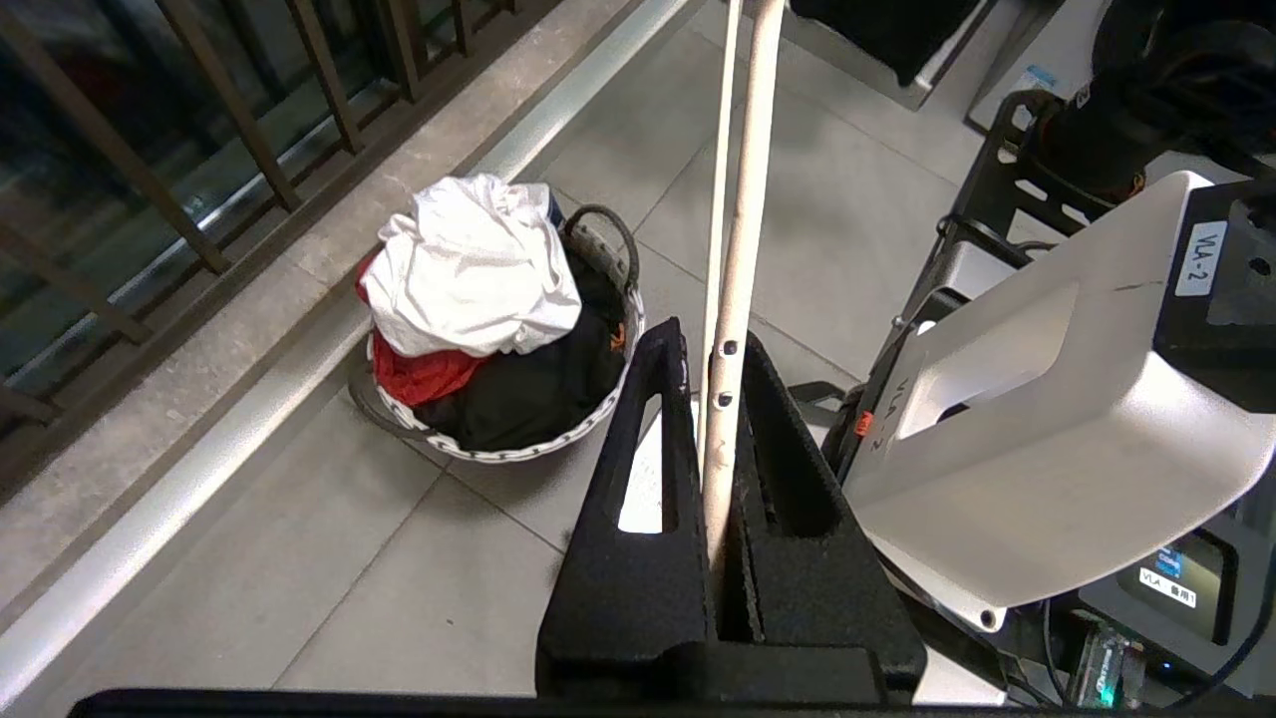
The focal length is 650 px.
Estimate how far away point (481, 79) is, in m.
1.093
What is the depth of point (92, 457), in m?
0.796
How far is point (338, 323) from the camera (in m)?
1.035
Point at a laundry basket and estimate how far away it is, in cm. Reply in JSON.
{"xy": [613, 270], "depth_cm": 94.1}
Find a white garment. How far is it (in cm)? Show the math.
Pixel: (467, 280)
Endpoints: (368, 298), (560, 244)
Size in pixels = √((560 − 368)² + (298 − 244)²) = 199 px
Actual size ≈ 24.7 cm
Distance from the camera = focal length × actual size / size in pixels = 650 × 24.7 / 199 = 80.7 cm
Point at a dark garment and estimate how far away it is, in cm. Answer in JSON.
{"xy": [901, 31], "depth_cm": 88.3}
